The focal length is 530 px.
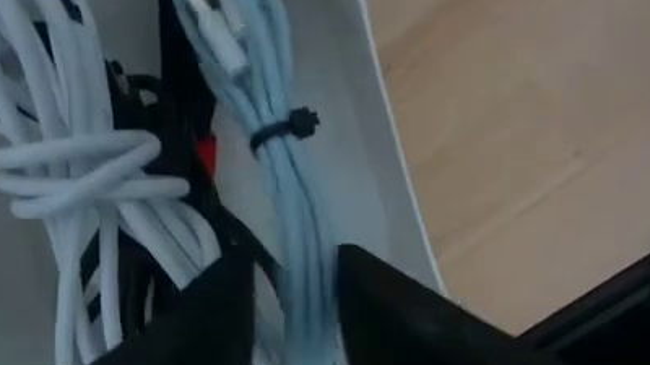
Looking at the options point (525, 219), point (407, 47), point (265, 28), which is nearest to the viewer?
point (265, 28)

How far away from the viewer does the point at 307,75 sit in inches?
7.52

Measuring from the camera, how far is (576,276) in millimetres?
252

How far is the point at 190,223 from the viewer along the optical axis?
0.13m

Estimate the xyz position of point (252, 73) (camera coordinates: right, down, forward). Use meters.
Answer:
(-0.015, -0.022, 0.107)

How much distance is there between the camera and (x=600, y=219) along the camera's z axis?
0.790ft

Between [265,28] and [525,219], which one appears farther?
[525,219]

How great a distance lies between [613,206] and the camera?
23.9 centimetres

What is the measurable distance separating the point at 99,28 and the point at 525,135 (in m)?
0.17

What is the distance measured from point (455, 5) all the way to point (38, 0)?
0.458 feet

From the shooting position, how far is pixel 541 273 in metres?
0.25

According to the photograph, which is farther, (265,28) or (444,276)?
(444,276)

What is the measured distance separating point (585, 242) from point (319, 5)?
0.516 feet

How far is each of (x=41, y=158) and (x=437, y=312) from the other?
0.09 meters

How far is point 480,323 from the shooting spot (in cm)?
7.4

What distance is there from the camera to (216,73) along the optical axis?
0.11m

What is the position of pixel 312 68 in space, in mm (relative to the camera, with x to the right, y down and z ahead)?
(-5, -41, 190)

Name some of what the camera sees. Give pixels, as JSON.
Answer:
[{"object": "white cable", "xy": [56, 156]}, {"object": "silvery-grey cable", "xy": [277, 174]}]
